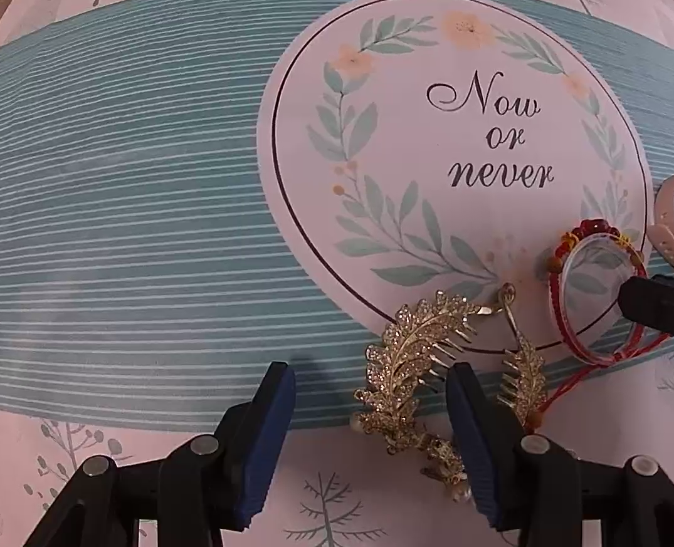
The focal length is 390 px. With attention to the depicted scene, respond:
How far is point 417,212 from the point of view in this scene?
14.5 cm

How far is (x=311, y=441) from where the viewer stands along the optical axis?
12.7 cm

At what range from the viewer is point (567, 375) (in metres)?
0.14

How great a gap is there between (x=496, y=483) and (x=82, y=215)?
0.17 meters

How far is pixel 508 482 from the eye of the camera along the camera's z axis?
0.07 meters

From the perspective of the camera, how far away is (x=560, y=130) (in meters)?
0.16

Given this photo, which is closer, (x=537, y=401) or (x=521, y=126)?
(x=537, y=401)

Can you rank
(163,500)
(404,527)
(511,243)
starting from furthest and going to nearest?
1. (511,243)
2. (404,527)
3. (163,500)

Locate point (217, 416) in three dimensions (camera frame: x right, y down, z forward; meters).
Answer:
(-0.043, 0.051, 0.127)

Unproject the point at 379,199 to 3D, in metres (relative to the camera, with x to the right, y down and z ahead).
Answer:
(0.016, -0.029, 0.146)

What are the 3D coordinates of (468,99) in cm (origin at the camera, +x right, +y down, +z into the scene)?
(6.0, -8.1, 15.8)

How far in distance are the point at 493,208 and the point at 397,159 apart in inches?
1.75

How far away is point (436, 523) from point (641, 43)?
341 mm

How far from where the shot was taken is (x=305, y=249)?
0.462 feet

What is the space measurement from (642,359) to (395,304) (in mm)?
126

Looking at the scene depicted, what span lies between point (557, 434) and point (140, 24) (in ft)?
0.95

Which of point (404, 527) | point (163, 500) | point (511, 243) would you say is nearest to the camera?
point (163, 500)

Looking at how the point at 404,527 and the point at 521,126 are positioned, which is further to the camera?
the point at 521,126

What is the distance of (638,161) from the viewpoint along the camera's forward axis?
0.16 m

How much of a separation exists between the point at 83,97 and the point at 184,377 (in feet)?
0.49

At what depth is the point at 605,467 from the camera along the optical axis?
6.4 centimetres

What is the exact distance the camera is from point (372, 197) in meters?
0.15

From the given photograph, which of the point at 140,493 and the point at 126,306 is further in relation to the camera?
the point at 126,306
